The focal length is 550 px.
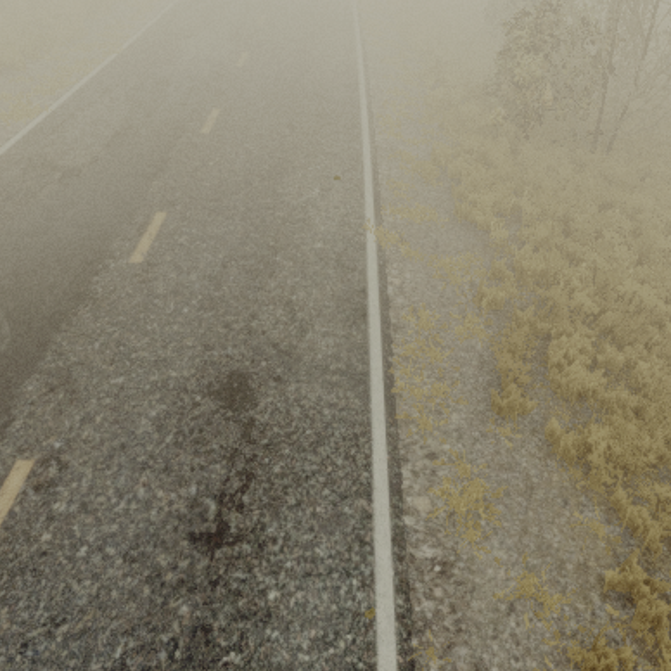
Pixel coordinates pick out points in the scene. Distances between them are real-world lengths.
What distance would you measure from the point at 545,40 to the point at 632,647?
12.6m

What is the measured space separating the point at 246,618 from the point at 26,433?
3162mm

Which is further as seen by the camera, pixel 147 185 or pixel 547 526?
pixel 147 185

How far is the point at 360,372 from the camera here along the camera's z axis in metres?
7.41

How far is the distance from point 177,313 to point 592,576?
601cm

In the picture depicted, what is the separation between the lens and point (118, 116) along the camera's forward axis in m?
13.0

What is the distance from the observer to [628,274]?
29.9 ft

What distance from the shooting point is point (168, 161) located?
11353 millimetres

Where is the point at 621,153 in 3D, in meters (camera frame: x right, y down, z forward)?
(7.57, -4.82, 13.37)

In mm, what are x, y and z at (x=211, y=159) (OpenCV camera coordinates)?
(-2490, -3656, 11508)

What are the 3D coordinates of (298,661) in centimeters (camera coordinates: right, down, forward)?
(-26, 267, 498)

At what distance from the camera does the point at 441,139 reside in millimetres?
13701

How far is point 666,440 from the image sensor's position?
23.0 ft

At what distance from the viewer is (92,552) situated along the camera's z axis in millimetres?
5593

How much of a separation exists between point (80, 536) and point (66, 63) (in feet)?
49.7

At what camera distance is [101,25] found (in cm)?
1928

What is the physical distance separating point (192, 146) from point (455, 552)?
9.73 meters

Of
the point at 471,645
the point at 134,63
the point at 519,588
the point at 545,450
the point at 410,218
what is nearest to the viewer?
the point at 471,645

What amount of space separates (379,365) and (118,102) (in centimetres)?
1033

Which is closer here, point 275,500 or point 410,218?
point 275,500

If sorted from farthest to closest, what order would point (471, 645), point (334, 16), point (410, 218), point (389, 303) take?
1. point (334, 16)
2. point (410, 218)
3. point (389, 303)
4. point (471, 645)

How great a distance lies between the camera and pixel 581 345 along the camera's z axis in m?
7.79

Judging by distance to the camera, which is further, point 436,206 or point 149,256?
point 436,206
